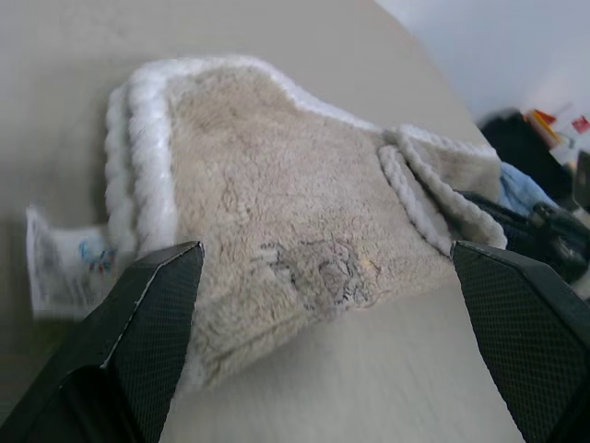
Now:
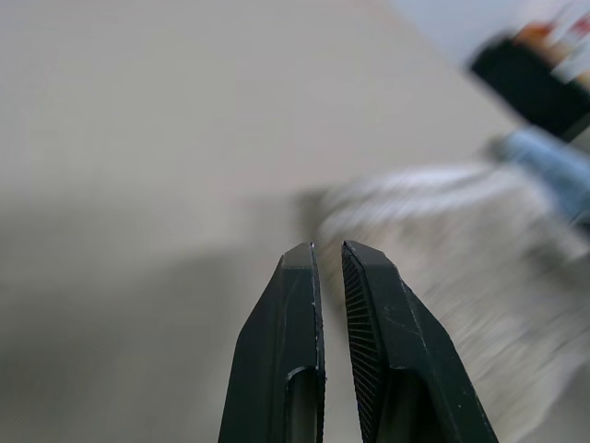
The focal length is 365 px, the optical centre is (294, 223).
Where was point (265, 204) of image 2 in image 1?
[310, 84]
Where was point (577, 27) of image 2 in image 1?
[578, 123]
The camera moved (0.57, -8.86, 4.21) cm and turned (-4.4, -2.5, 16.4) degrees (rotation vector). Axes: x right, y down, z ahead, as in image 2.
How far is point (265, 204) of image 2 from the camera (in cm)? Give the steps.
In image 1: (310, 84)
Lens distortion: small
Corrected for the turn = (310, 84) rotated by (4.4, 2.5, -16.4) degrees = (281, 50)
Disparity in y = 50 - 204 = -154 px
Pixels from centre = 50 - 223 = -173 px
Depth = (focal length · move down - pixels from centre · move ahead) / disparity = (365 · (-8.86) - (-173) · 4.21) / (-154) = (-3233.9 - (-728.33)) / (-154) = -2505.57 / (-154) = 16.3 cm
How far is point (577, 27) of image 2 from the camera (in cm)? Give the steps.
In image 1: (578, 123)
Lens distortion: small
Corrected for the turn = (578, 123) rotated by (4.4, 2.5, -16.4) degrees = (567, 4)
Disparity in y = 4 - 27 = -23 px
Pixels from centre = 4 - 223 = -219 px
Depth = (focal length · move down - pixels from centre · move ahead) / disparity = (365 · (-8.86) - (-219) · 4.21) / (-23) = (-3233.9 - (-921.99)) / (-23) = -2311.91 / (-23) = 100.5 cm
